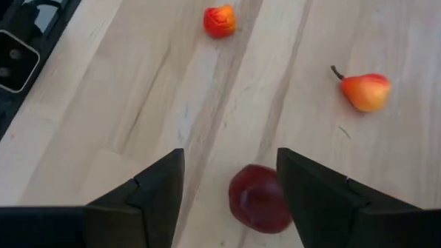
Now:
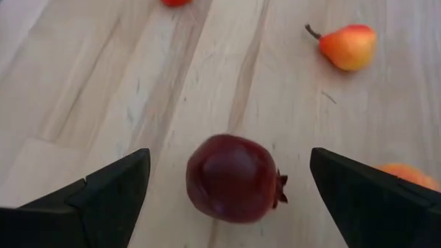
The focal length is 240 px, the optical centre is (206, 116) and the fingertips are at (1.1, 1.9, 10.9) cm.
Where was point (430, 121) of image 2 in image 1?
[428, 161]
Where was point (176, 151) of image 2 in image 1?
[217, 167]
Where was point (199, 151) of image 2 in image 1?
[240, 176]
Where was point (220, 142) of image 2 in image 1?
[257, 173]
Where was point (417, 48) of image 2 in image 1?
[428, 90]
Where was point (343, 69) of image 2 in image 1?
[360, 110]
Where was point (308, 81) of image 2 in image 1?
[328, 116]
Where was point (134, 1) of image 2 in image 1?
[182, 30]
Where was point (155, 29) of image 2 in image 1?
[201, 58]
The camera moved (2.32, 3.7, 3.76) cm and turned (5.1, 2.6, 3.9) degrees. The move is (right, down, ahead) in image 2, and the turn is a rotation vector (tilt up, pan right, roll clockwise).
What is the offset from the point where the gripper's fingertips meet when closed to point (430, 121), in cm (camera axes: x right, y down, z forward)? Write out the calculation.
Match in image 1: (428, 161)
Lens distortion: small
Without the rotation = (428, 161) rotated by (-5.1, -2.6, -3.9) degrees = (415, 167)
Parallax in y = 167 - 121 = 46 px
Pixels from centre = 167 - 116 = 51 px
Depth = (focal length * move down - pixels from centre * move ahead) / parallax = (240 * 3.7 - 51 * 3.76) / 46 = (888 - 191.76) / 46 = 696.24 / 46 = 15.1 cm
Right of the camera = (x - centre x) * depth / focal length = (430 - 206) * 15.1 / 240 = 14.1 cm
Down from the camera = (y - centre y) * depth / focal length = (121 - 116) * 15.1 / 240 = 0.3 cm
Offset = (right, down, depth) - fingertips = (14.1, 0.3, 15.1) - (1.1, 1.9, 10.9) = (13.0, -1.6, 4.2) cm
Between the fingers? no
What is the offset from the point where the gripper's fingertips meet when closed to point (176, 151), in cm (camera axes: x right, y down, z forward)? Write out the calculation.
Match in image 1: (217, 167)
Lens distortion: small
Without the rotation = (217, 167) rotated by (-5.1, -2.6, -3.9) degrees = (210, 189)
Parallax in y = 189 - 151 = 38 px
Pixels from centre = 189 - 116 = 73 px
Depth = (focal length * move down - pixels from centre * move ahead) / parallax = (240 * 3.7 - 73 * 3.76) / 38 = (888 - 274.48) / 38 = 613.52 / 38 = 16.1 cm
Right of the camera = (x - centre x) * depth / focal length = (176 - 206) * 16.1 / 240 = -2.0 cm
Down from the camera = (y - centre y) * depth / focal length = (151 - 116) * 16.1 / 240 = 2.3 cm
Offset = (right, down, depth) - fingertips = (-2.0, 2.3, 16.1) - (1.1, 1.9, 10.9) = (-3.1, 0.4, 5.2) cm
Between the fingers? no
